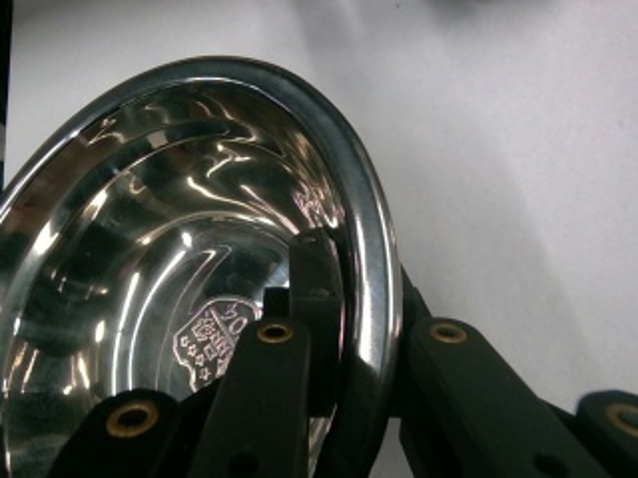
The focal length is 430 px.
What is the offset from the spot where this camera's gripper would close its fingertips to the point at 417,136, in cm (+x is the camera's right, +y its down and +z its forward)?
(2.7, -3.9, 2.5)

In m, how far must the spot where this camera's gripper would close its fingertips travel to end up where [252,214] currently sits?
0.040

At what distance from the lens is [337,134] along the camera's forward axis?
0.289ft

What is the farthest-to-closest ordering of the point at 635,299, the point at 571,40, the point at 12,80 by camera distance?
the point at 12,80 → the point at 571,40 → the point at 635,299

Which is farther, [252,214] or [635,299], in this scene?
[252,214]

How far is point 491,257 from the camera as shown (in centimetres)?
12.0

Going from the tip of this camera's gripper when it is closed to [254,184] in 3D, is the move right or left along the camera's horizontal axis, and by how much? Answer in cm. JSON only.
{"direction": "left", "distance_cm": 2.4}

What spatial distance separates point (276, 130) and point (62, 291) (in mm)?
107

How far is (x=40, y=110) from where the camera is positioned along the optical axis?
0.703ft

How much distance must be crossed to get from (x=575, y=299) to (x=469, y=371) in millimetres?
64

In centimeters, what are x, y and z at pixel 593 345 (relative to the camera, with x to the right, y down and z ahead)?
(6.6, 2.6, 10.6)

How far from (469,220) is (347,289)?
61 mm

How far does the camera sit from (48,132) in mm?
206

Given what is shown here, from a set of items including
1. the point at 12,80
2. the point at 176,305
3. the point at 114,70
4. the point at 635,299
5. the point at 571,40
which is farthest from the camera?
the point at 12,80

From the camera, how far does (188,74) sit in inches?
4.68

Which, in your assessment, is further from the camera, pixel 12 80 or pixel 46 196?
pixel 12 80

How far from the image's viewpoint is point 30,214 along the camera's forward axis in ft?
0.497

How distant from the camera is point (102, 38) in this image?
212 millimetres

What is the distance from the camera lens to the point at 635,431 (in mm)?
54

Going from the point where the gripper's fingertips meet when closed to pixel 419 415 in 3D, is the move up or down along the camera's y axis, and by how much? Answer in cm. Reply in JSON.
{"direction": "down", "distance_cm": 2.2}

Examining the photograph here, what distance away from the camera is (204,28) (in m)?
0.187

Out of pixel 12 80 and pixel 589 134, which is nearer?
pixel 589 134

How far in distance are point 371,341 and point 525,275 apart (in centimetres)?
6.2

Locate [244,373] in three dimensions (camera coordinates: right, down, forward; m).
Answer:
(-0.011, 0.019, 0.061)

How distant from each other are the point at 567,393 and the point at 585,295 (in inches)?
0.95

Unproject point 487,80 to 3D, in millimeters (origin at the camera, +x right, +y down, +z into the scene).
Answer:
(51, -48, 134)

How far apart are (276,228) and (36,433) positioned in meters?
0.100
